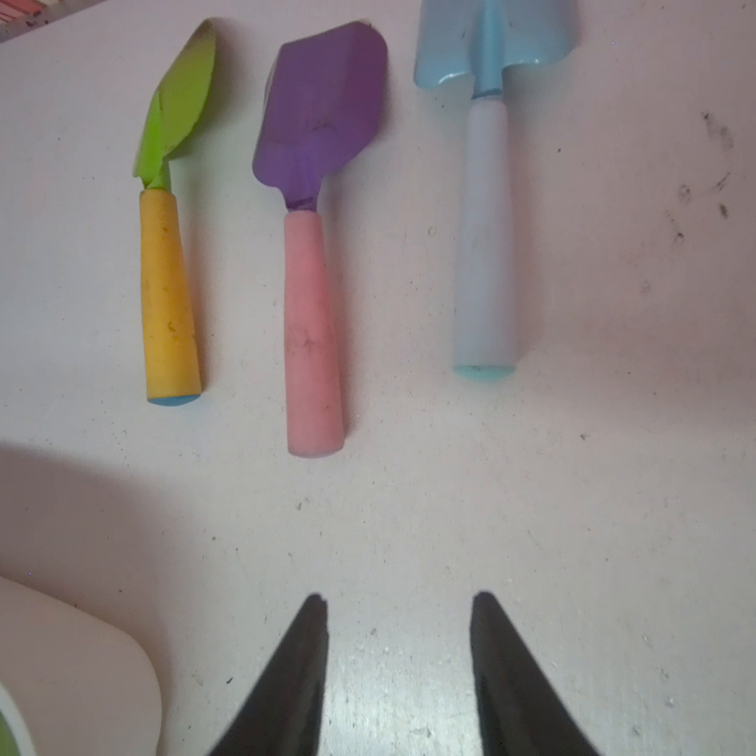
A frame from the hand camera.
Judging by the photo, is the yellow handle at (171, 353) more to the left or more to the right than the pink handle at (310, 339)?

left

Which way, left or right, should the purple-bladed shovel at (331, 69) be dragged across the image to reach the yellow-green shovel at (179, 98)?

left

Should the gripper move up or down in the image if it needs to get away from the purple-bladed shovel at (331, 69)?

down

